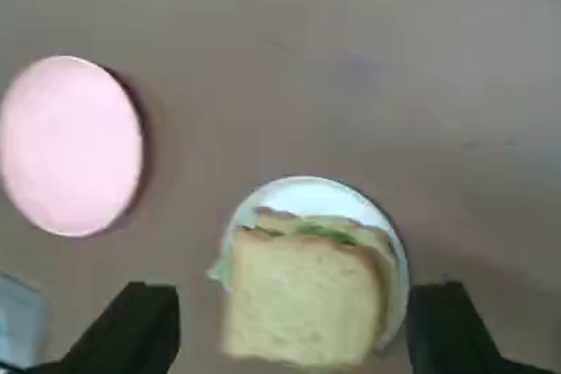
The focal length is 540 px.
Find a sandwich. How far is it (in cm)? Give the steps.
Pixel: (307, 299)
Opposite edges: (297, 366), (315, 216)
Apparent size = √((315 - 297)² + (366 - 216)²) = 151 px
Physical size ≈ 12.8 cm
Distance from the camera = focal length × physical size / apparent size = 540 × 12.8 / 151 = 45.8 cm
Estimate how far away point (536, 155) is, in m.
0.46
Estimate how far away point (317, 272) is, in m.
0.46
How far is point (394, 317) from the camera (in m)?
0.48
